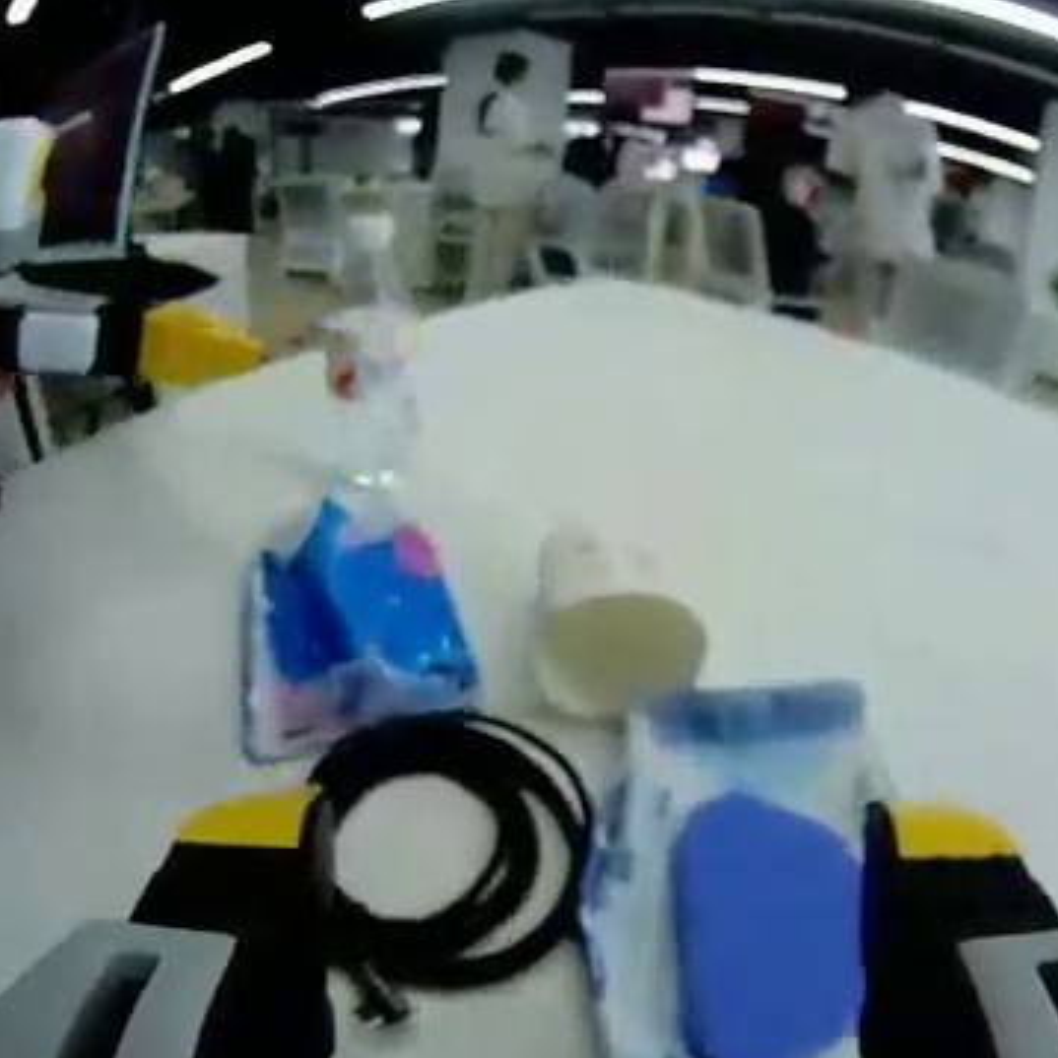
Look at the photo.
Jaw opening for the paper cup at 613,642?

Just about 7 centimeters.

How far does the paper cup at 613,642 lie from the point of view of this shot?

Roughly 24 centimeters.

